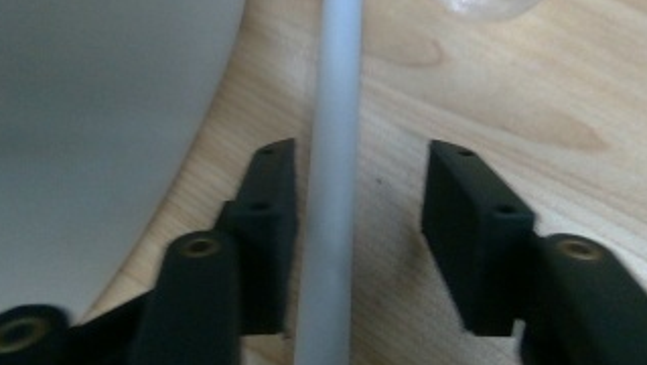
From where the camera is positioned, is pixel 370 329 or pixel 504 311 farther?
pixel 370 329

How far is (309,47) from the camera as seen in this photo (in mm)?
135

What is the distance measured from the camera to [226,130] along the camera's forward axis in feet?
0.41

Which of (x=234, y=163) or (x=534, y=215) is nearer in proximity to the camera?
(x=534, y=215)

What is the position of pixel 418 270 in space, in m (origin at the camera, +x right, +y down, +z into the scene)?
(0.024, 0.022, 0.113)

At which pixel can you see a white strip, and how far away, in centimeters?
(335, 118), 12.2 centimeters

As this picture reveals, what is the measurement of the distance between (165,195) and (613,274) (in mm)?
102

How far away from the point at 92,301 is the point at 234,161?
49mm

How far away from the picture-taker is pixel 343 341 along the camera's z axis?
0.10 meters

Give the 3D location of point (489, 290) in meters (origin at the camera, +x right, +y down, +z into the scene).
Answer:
(0.028, 0.018, 0.076)

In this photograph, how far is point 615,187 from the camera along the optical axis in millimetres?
120

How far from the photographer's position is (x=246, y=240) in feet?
0.24

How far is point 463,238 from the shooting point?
0.08 meters

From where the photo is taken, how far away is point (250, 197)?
0.256 feet

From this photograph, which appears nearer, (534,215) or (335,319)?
(534,215)

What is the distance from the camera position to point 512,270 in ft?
0.25

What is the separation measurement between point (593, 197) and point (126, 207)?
120 mm
